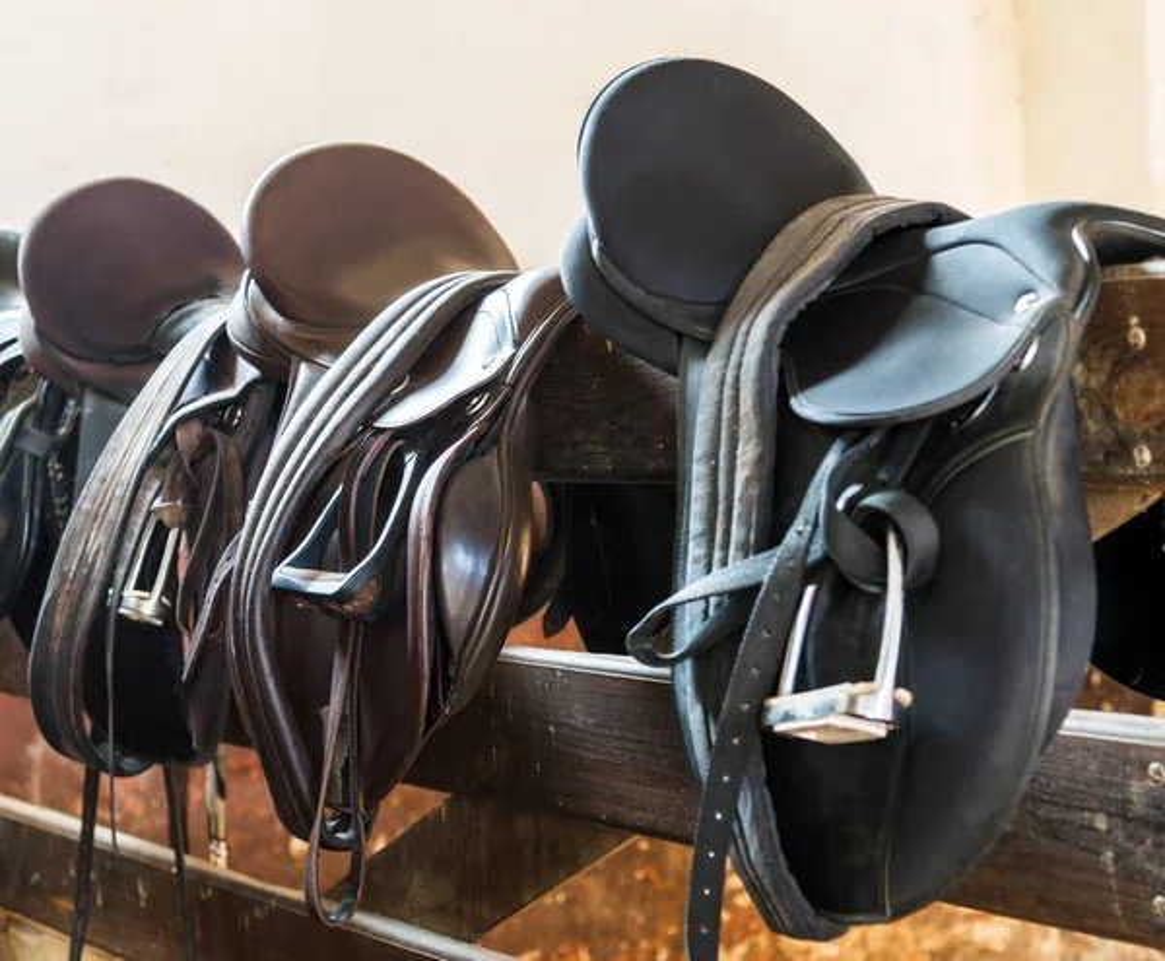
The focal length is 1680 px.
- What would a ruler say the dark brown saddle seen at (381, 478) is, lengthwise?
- 60 cm.
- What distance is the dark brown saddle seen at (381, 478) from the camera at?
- 132 cm.
